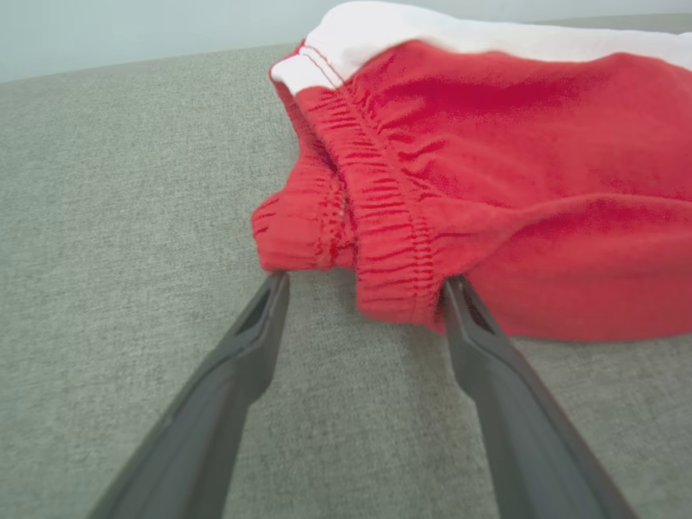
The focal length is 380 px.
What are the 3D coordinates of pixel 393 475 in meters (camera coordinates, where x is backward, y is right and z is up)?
(-0.097, 0.012, -0.055)

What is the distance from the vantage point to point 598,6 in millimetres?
393

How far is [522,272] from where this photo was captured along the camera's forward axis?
104 mm

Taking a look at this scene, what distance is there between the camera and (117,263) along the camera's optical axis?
13.5 centimetres

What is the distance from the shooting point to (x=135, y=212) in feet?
0.48

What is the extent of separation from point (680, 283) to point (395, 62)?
11.0 cm

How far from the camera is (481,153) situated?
0.385 feet

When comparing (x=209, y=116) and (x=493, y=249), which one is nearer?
(x=493, y=249)

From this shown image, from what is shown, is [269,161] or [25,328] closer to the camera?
[25,328]

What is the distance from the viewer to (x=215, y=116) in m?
0.18

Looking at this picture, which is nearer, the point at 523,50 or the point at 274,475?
the point at 274,475

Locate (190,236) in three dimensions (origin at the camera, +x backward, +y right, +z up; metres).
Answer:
(-0.139, -0.057, 0.008)

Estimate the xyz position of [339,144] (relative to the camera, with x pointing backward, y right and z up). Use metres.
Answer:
(-0.107, -0.002, 0.033)

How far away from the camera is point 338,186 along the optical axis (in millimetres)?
105

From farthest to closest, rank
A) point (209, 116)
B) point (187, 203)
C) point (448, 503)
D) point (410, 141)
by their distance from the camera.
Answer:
point (209, 116) > point (187, 203) > point (410, 141) > point (448, 503)

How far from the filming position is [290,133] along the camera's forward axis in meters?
0.17

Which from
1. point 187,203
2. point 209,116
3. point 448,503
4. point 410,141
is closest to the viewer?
point 448,503

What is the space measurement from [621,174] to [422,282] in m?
0.08

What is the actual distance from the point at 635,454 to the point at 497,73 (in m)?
0.12

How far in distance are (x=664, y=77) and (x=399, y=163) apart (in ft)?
0.36

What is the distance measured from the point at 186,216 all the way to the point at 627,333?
0.15 m

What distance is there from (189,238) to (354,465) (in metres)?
0.09

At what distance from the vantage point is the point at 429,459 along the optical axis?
0.10 meters
